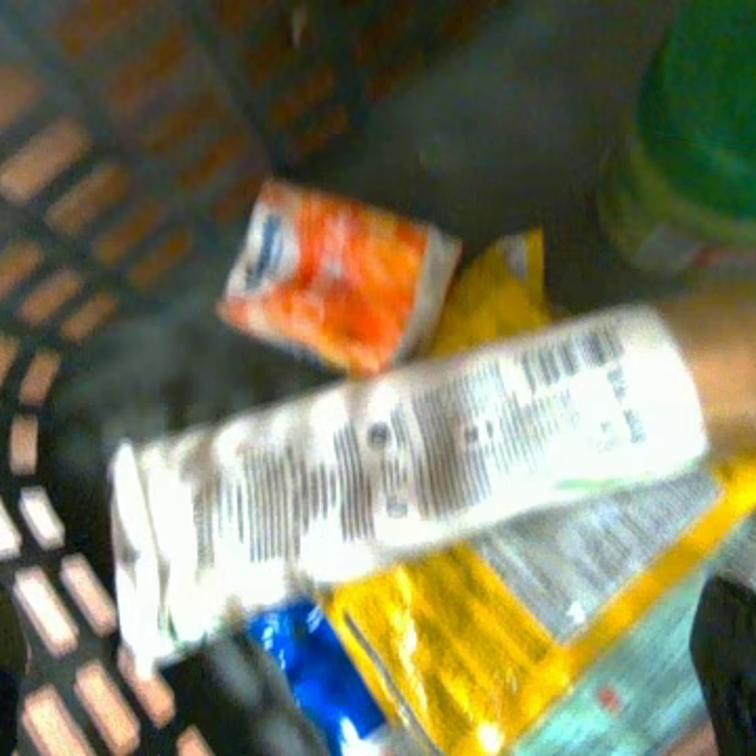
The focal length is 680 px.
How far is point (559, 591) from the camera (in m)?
0.20
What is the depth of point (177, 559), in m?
0.21
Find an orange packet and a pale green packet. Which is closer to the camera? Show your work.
Orange packet: pixel (345, 269), depth ≈ 22.5 cm
Pale green packet: pixel (628, 706), depth ≈ 19.9 cm
Depths: 19.9 < 22.5
Closer: pale green packet
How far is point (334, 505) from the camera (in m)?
0.20
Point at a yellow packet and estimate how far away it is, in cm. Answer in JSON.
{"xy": [475, 628], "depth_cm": 20.7}
